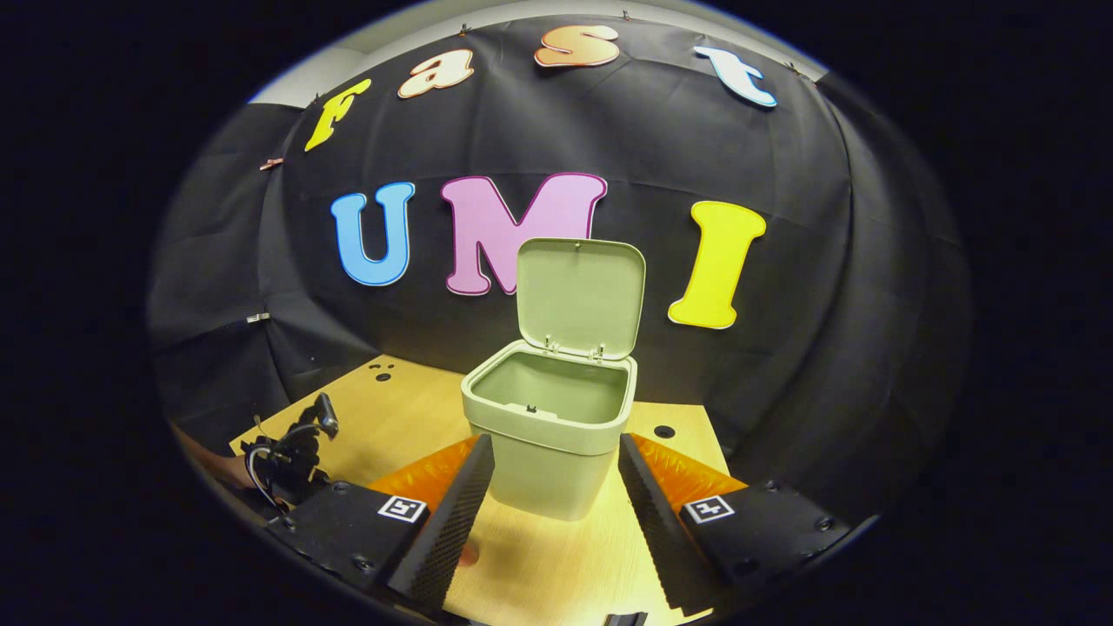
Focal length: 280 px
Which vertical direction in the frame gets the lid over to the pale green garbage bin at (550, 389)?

down

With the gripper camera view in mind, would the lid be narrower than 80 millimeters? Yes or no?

No

